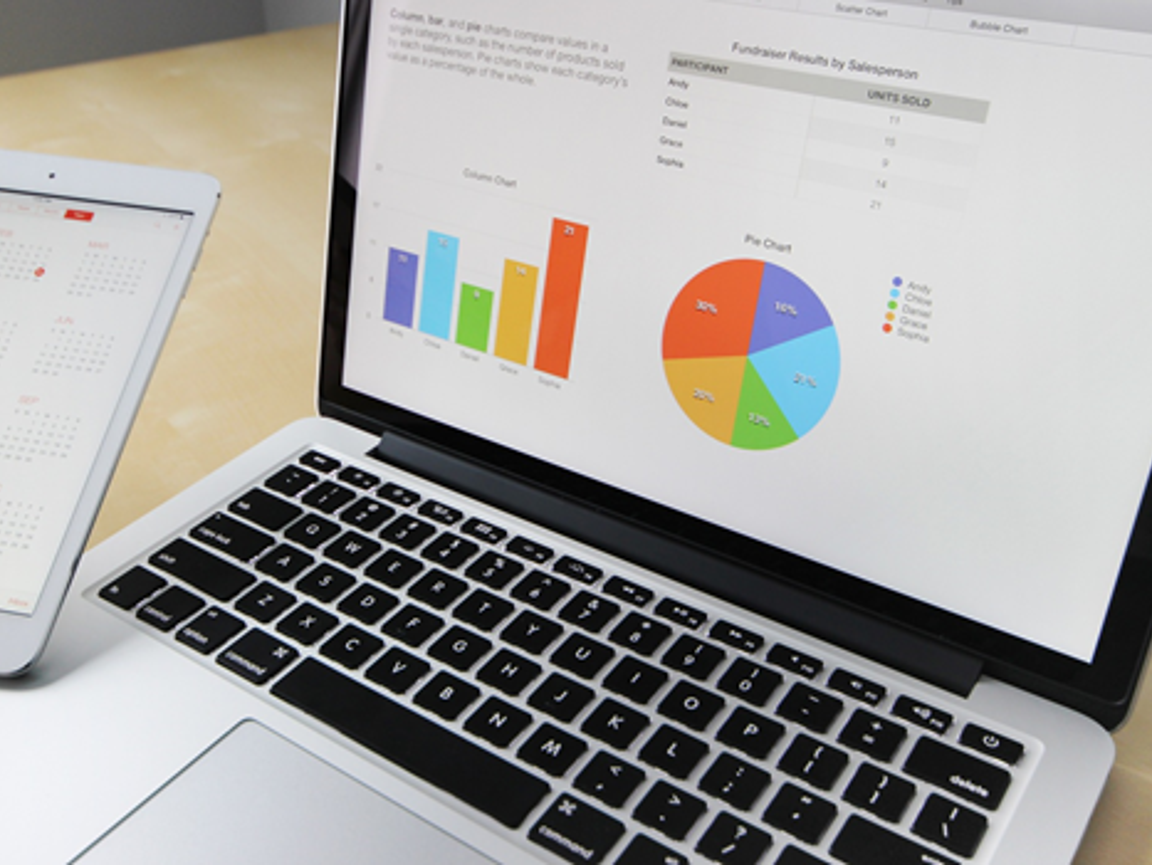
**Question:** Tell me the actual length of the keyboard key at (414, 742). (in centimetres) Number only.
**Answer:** 8.4

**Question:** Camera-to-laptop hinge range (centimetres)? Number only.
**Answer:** 47.6

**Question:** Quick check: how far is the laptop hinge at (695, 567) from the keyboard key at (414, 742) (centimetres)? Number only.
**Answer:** 12.0

